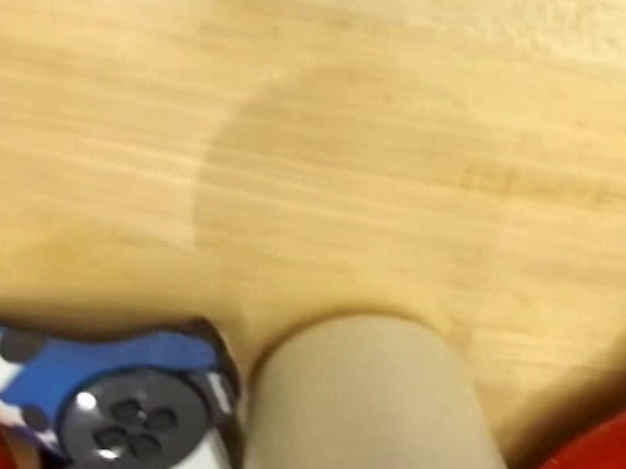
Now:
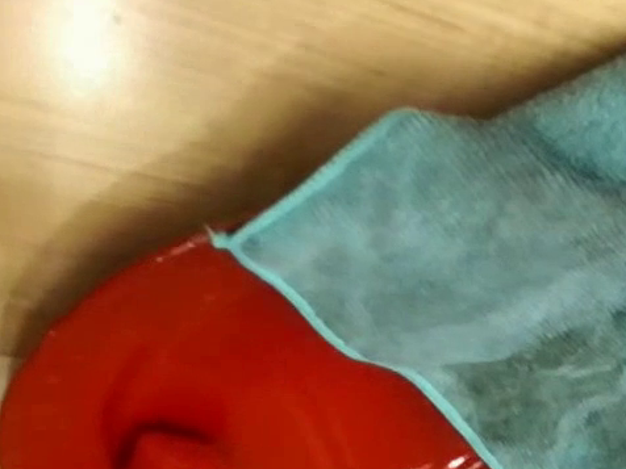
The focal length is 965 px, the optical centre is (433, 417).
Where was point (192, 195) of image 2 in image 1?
[616, 378]
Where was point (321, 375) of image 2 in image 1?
out of view
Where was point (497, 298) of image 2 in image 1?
out of view
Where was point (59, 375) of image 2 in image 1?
out of view
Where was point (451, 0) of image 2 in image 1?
out of view
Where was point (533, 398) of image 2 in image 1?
out of view
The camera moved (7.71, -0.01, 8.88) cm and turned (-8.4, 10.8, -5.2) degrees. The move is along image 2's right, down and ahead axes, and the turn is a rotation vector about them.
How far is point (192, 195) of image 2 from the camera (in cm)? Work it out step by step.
Match in image 1: (616, 378)
Lens distortion: small
With the camera's turn undone = (616, 378) rotated by (8.4, -10.8, 5.2) degrees = (442, 245)
Disparity in x = 442 - 192 = 250 px
Pixels from centre = 442 - 433 = 9 px
Depth = (focal length * move right - pixels from centre * move ahead) / disparity = (965 * 7.71 - 9 * 8.88) / 250 = (7440.15 - 79.92) / 250 = 7360.23 / 250 = 29.4 cm
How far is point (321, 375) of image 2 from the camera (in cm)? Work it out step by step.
Match in image 1: out of view, so can't triangulate
Depth by eye ≈ 37.9 cm
